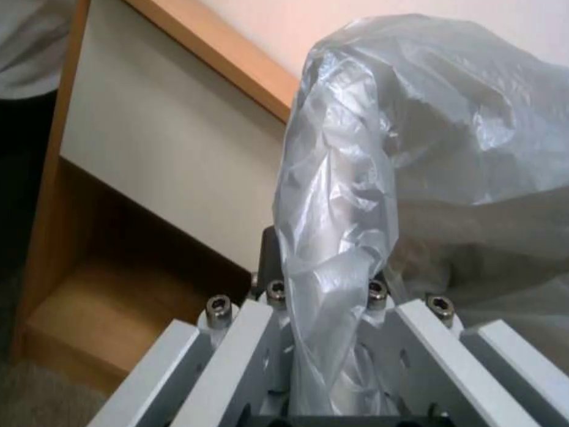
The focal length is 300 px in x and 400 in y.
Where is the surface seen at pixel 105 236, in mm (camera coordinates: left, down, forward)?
(350, 34, 580)

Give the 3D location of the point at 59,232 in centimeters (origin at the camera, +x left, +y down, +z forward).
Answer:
(30.1, 1.9, 39.3)

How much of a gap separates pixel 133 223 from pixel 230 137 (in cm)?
43.0

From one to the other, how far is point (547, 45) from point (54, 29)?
0.87 meters

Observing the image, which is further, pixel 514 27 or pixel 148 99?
pixel 514 27

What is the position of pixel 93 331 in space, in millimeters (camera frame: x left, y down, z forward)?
(291, 136, 450)

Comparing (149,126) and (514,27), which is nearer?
(149,126)

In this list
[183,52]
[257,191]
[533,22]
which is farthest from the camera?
[533,22]

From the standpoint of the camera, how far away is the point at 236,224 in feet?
1.17

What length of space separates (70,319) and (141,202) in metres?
0.23

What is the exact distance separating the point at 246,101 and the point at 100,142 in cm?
16.4

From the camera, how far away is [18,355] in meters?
0.42

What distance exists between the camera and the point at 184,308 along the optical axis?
0.57m

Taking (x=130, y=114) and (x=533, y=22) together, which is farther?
(x=533, y=22)

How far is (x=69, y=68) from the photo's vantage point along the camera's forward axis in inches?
11.75

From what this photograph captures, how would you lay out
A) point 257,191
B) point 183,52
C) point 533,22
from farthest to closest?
point 533,22 → point 257,191 → point 183,52

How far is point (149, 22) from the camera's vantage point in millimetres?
283

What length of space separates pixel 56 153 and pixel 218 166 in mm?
179

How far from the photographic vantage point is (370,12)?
1.931 feet

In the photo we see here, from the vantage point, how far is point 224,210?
0.35 m

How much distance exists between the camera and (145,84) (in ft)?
0.99

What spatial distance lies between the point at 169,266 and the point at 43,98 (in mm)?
322

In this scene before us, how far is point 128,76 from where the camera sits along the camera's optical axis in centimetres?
30.0
